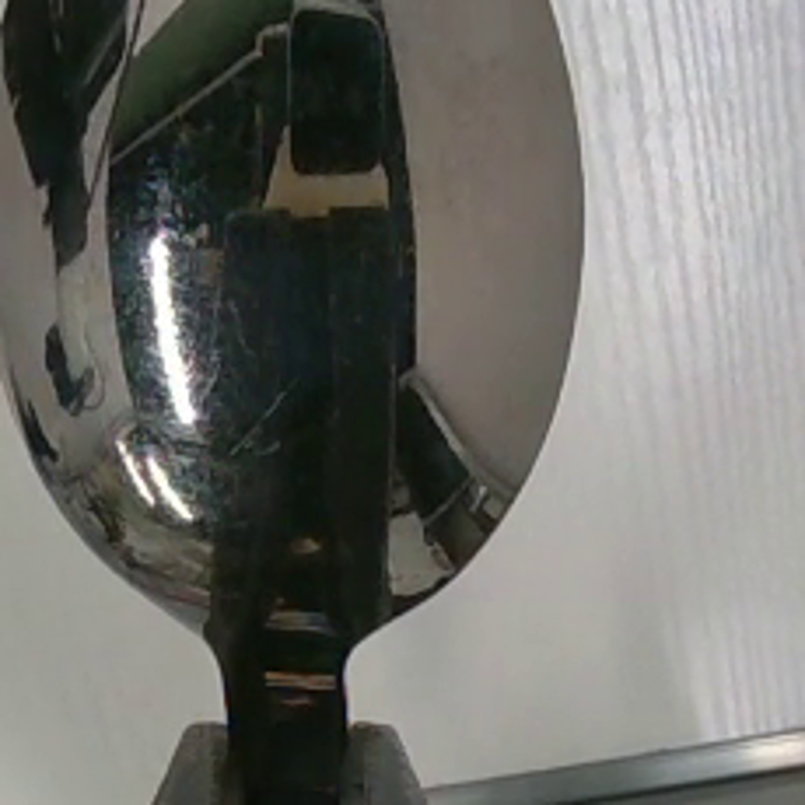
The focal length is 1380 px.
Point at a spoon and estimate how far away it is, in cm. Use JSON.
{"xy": [285, 292], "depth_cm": 11.9}
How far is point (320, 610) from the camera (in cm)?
12.8
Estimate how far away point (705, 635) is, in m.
0.30
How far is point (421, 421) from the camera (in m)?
0.13
